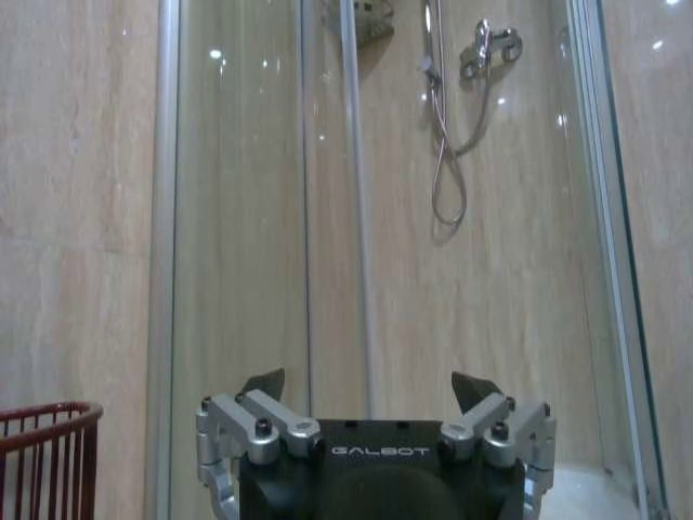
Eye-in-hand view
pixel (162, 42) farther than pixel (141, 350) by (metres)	0.114
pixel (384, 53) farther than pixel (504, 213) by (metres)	0.296
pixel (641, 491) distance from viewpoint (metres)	0.678
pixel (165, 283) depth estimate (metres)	0.768
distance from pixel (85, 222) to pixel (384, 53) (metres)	1.266
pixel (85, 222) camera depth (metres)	0.668
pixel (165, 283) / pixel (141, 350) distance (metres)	0.114
